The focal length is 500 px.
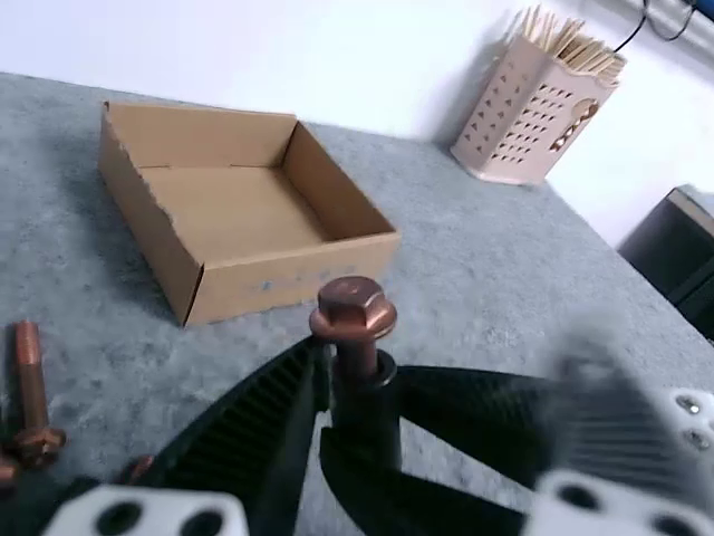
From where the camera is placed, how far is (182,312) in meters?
0.28

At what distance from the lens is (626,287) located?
0.60 metres

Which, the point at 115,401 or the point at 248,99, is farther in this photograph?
the point at 248,99

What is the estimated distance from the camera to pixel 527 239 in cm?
57.9

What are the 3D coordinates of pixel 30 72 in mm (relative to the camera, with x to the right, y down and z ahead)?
(-253, -153, 390)

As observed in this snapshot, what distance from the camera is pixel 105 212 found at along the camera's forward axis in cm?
31.8

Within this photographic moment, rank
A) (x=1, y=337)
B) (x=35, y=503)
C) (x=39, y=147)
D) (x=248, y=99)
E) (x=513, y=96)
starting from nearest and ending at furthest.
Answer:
(x=35, y=503), (x=1, y=337), (x=39, y=147), (x=248, y=99), (x=513, y=96)

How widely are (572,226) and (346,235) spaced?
0.41 meters

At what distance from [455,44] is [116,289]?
18.33 inches

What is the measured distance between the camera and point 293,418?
102 millimetres

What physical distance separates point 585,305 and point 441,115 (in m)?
0.29

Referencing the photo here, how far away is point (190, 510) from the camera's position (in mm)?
75

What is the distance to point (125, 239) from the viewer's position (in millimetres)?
309

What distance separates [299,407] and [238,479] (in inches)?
0.92

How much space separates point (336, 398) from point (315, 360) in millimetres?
10

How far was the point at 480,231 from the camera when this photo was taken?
544 mm

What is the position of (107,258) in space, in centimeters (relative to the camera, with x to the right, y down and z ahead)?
(-14.4, -0.7, 29.2)

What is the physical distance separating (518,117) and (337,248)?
398 millimetres

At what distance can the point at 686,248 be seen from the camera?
1.21 m

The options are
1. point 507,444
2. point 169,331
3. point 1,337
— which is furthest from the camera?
point 169,331

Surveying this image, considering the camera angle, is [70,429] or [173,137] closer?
[70,429]

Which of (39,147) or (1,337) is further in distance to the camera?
(39,147)

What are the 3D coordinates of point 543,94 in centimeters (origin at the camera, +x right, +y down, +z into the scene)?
(22.3, -20.9, 60.2)
